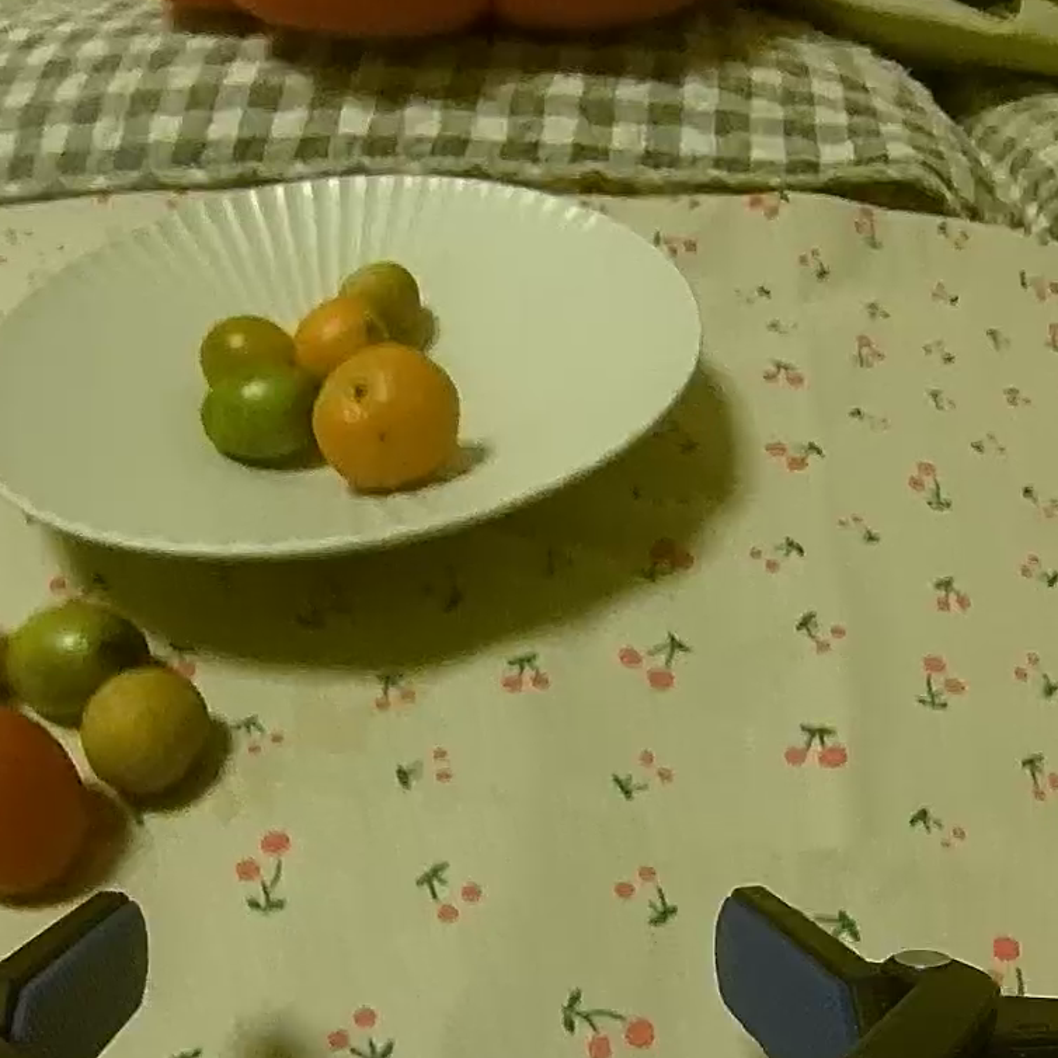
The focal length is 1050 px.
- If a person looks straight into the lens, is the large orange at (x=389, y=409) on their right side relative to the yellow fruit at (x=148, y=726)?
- No.
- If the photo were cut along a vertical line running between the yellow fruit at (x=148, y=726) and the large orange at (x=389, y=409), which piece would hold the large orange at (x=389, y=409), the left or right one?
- Right.
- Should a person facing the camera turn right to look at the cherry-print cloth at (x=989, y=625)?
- No.
